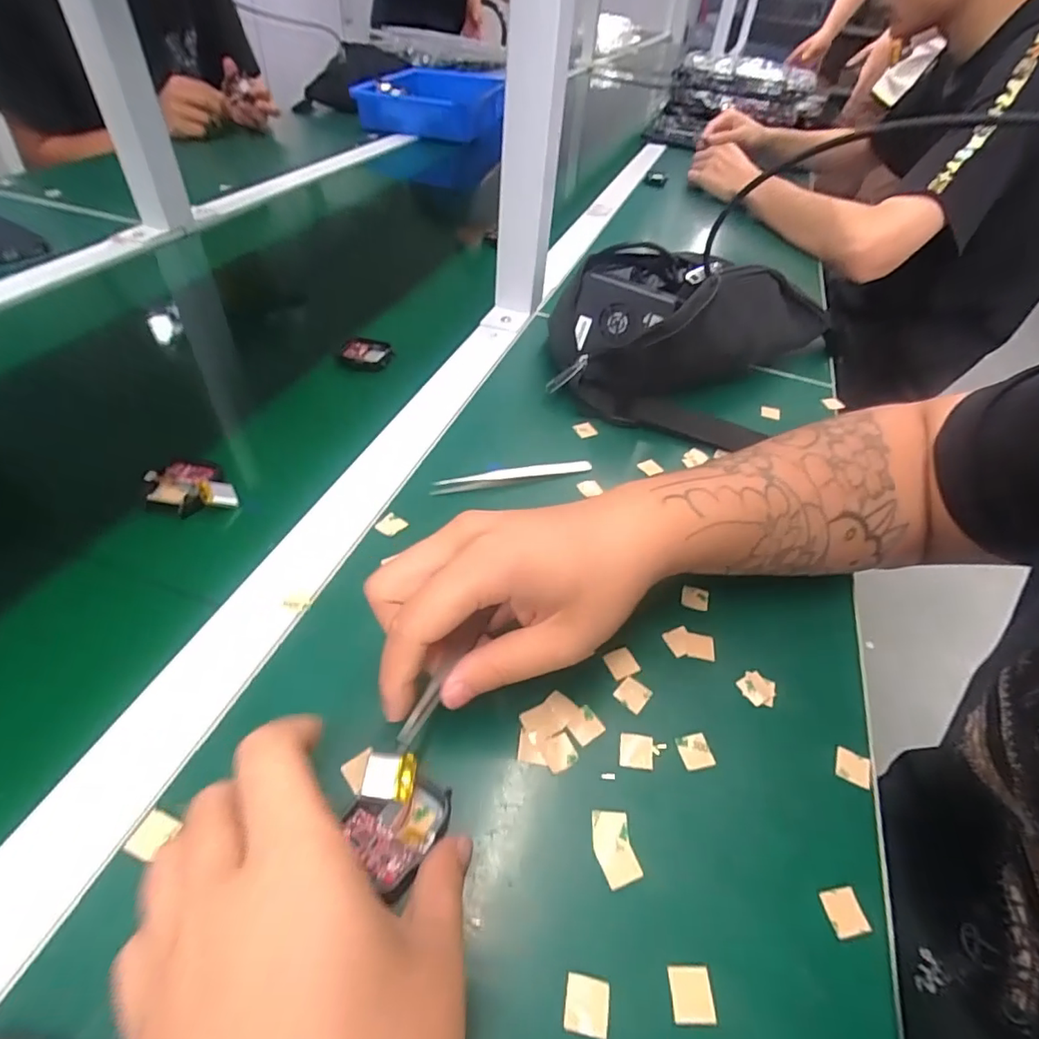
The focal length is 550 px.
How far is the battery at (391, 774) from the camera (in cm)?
23.0
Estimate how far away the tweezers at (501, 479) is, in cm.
38.4
